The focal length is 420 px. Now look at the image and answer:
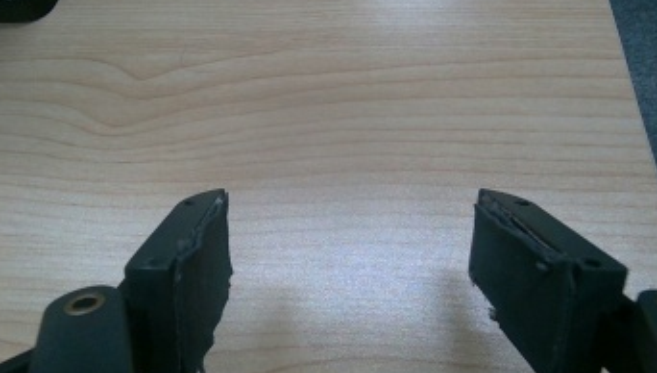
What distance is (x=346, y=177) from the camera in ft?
0.49

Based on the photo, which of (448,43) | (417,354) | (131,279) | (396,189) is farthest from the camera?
(448,43)

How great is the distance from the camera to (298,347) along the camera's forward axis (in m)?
0.12

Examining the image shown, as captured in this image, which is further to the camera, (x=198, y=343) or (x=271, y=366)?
(x=271, y=366)

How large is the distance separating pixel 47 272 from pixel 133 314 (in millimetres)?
101

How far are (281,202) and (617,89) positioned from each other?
0.421ft

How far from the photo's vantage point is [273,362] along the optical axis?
0.401ft

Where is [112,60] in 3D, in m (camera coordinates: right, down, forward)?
(-0.098, -0.057, 0.186)

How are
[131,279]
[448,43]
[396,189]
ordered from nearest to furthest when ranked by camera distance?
[131,279] → [396,189] → [448,43]

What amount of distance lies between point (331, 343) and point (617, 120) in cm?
12.5

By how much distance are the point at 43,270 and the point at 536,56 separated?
19.9 centimetres

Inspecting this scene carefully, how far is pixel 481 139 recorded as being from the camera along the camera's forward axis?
151mm

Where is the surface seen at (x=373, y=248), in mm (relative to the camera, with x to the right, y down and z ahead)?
(15, 20, 136)

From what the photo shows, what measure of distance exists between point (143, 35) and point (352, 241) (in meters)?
0.14

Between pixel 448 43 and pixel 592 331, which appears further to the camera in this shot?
pixel 448 43

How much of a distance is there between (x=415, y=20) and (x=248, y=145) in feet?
0.29

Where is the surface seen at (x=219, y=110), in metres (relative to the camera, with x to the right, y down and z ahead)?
(-0.044, -0.030, 0.167)

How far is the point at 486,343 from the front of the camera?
0.12m

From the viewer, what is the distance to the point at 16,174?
16.2cm

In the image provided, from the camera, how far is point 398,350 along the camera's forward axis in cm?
12.1

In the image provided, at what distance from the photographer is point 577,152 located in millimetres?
145

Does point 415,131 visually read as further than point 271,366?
Yes

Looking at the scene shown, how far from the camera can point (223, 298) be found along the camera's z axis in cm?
9.0
